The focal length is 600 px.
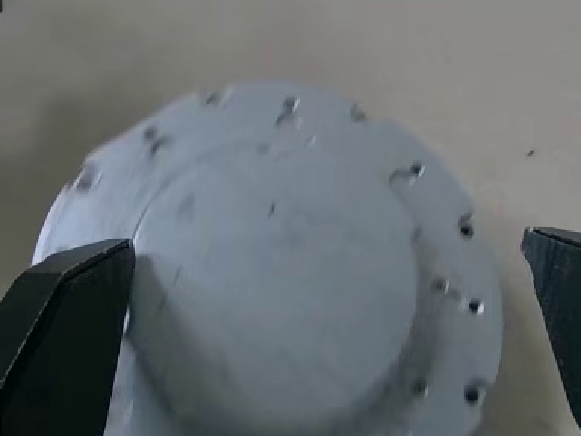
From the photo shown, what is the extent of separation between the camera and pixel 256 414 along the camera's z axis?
0.294ft

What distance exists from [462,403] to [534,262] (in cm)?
2.9

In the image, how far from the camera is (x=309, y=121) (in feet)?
0.36

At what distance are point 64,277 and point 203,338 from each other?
27 millimetres

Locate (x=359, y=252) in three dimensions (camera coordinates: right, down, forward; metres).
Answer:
(0.012, 0.006, 0.101)

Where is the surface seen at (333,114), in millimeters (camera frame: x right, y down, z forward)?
(8, -20, 113)

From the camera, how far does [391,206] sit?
0.10m

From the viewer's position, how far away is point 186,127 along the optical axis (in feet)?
0.37

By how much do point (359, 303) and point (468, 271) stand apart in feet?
0.10

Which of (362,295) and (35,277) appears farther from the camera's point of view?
(362,295)

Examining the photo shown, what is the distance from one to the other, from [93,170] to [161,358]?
0.04 metres

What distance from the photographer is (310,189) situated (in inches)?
4.08

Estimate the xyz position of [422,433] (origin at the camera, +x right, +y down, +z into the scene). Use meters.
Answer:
(0.023, 0.038, 0.106)

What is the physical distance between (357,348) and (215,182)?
0.04 metres

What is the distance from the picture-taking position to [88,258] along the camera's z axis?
85 millimetres

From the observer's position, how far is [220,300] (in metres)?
0.10

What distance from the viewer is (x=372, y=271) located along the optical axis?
0.333 ft

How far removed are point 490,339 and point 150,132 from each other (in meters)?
0.08

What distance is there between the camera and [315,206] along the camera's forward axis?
0.336 feet

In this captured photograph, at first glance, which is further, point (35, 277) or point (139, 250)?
point (139, 250)

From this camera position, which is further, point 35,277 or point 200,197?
point 200,197
